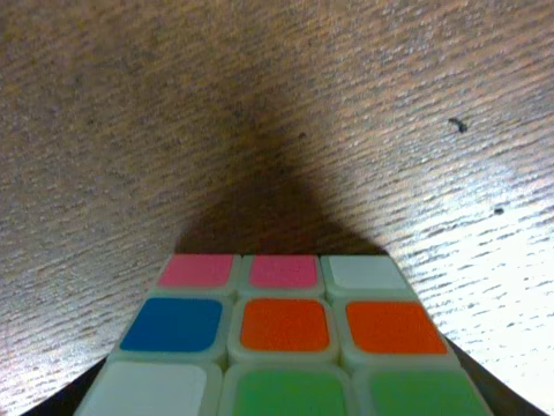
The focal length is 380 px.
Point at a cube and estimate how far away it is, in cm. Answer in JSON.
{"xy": [171, 388], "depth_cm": 5.6}
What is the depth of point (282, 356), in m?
0.060
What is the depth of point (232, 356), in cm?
6.1
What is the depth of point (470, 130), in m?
0.083
